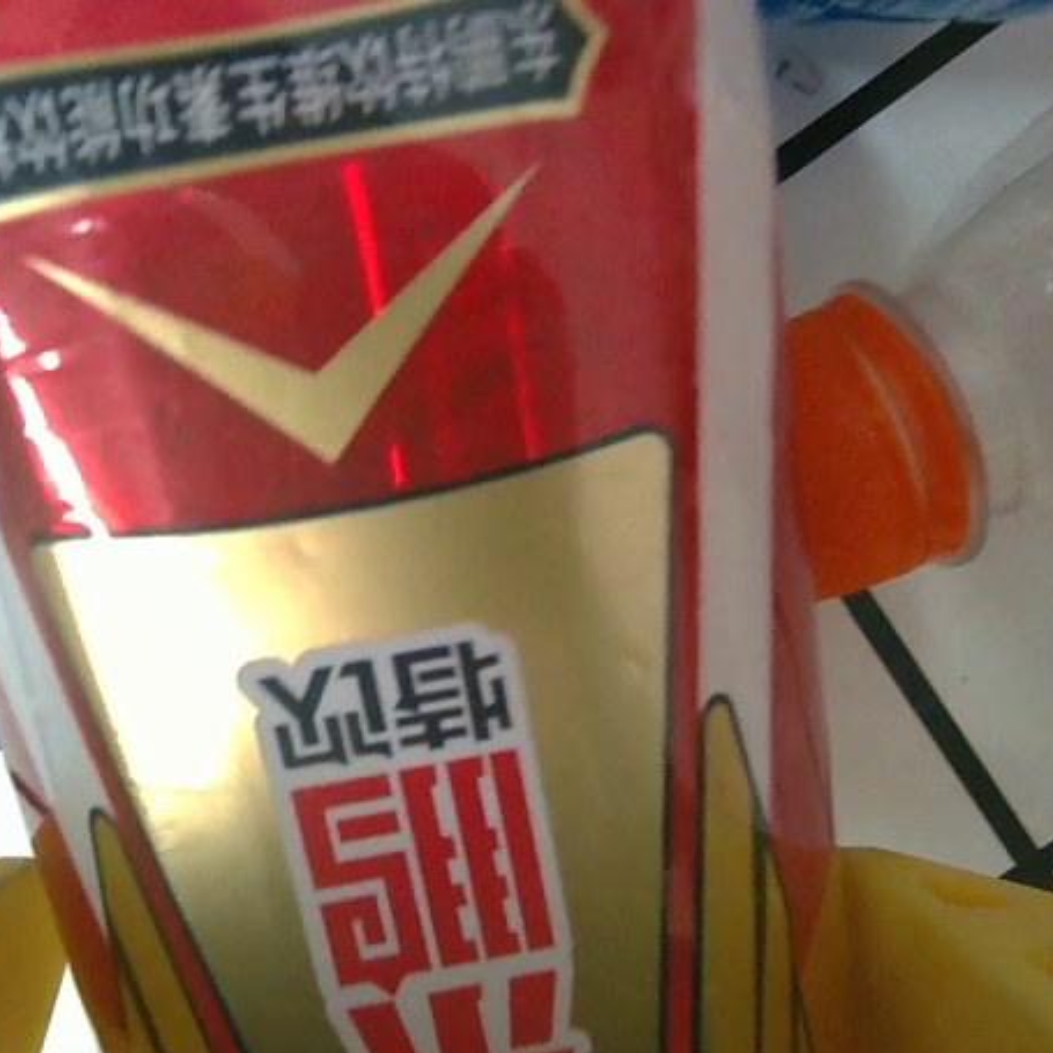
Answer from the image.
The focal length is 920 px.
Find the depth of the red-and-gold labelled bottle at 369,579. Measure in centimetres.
Around 5.4 cm.
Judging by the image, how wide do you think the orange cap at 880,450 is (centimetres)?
Around 1.6 cm.
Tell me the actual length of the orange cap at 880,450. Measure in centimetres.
Around 3.0 cm.
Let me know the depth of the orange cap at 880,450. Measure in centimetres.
Around 8.8 cm.
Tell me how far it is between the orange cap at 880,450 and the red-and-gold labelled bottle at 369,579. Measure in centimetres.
Around 6.0 cm.
